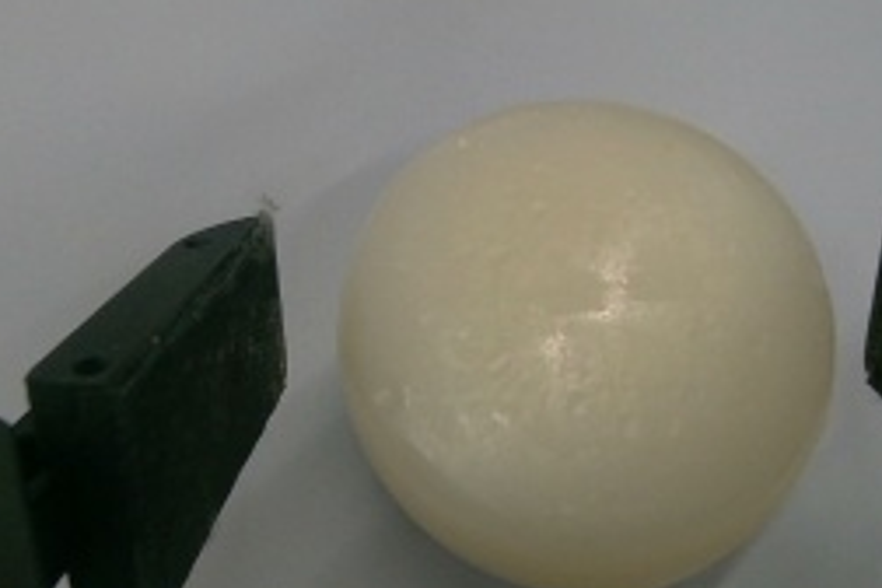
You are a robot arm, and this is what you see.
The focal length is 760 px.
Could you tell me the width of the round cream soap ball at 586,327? Roughly 2.5 inches.
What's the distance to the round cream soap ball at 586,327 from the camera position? Somewhere near 3.7 inches.
